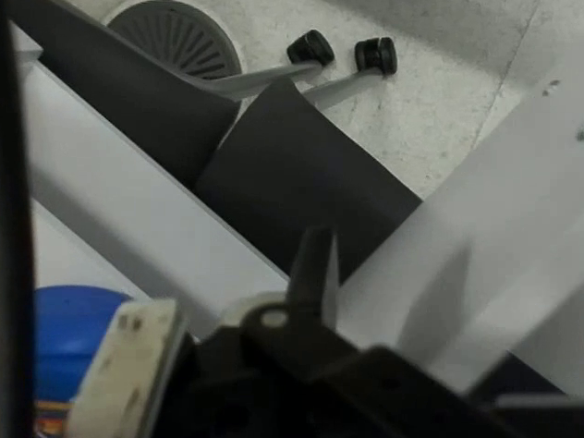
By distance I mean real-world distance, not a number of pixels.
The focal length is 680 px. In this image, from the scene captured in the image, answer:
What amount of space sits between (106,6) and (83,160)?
0.618m

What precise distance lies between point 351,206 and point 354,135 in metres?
0.504

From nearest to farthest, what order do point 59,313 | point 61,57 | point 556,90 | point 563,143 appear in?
point 563,143 < point 556,90 < point 59,313 < point 61,57

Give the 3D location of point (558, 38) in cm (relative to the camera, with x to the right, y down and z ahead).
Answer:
(35.3, -24.1, 85.0)

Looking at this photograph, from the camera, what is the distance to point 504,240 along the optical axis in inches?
6.88

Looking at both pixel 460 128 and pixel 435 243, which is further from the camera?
pixel 460 128

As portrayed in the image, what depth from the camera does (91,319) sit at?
31.2 centimetres

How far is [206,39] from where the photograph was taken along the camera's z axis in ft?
3.170

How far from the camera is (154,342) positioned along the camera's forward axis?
0.364 ft

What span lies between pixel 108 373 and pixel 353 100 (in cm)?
87.0

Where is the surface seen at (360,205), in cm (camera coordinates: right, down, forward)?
(4.8, -0.9, 46.7)

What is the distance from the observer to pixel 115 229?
0.476 metres

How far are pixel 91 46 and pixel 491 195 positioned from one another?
375mm

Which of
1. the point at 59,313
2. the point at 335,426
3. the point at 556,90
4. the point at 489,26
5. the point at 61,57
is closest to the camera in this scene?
the point at 335,426

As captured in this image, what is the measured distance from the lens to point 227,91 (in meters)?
0.555

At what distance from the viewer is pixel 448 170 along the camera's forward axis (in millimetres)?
946

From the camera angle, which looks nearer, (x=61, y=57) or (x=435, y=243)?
(x=435, y=243)

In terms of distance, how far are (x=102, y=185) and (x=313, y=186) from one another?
13.9cm

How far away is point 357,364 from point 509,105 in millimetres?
868

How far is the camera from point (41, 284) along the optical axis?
1.202ft

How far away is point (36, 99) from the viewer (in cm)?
46.6

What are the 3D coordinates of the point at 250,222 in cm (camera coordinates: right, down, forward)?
(-2.9, 0.2, 50.6)

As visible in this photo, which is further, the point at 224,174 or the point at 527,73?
the point at 527,73
